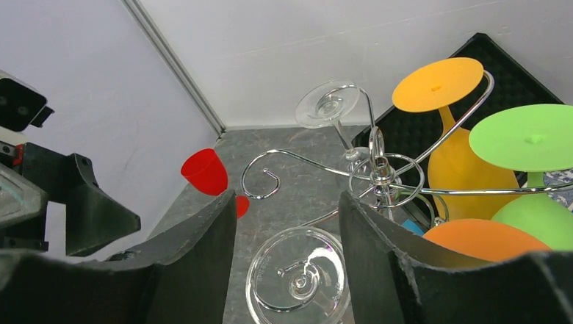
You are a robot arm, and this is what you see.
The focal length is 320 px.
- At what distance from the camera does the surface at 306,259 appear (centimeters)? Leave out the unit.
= 20.3
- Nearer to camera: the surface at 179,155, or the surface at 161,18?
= surface at 161,18
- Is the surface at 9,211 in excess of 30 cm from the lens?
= no
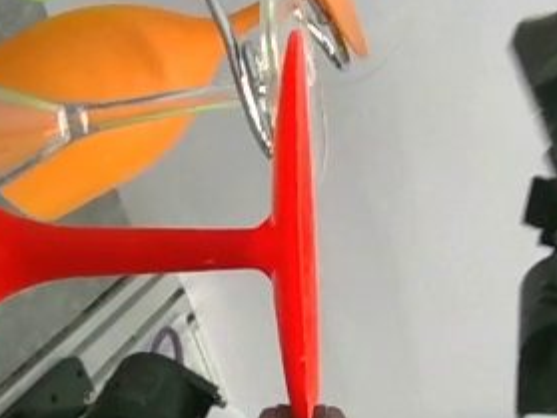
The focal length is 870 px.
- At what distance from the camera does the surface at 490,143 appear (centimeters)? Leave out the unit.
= 75.3
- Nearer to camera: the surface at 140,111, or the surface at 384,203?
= surface at 140,111
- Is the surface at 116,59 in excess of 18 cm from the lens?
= yes
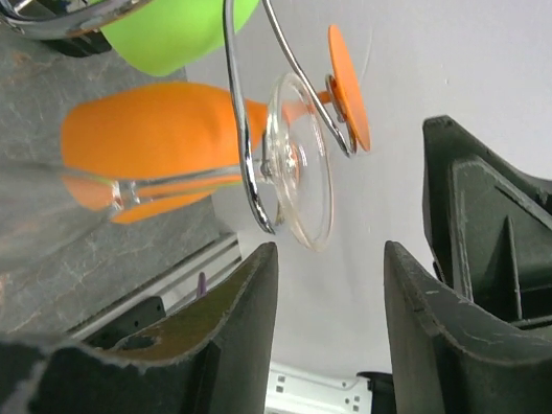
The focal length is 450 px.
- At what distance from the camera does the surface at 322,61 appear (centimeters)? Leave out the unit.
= 63.8
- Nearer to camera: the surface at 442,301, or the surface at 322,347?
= surface at 442,301
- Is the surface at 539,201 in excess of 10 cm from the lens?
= yes
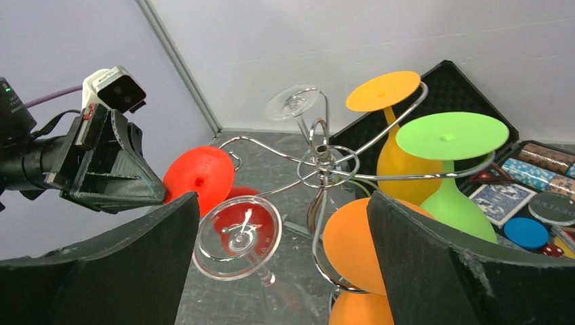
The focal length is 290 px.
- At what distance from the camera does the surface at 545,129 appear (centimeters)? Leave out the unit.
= 59.8
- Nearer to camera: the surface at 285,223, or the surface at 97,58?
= surface at 285,223
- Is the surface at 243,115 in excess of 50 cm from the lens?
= yes
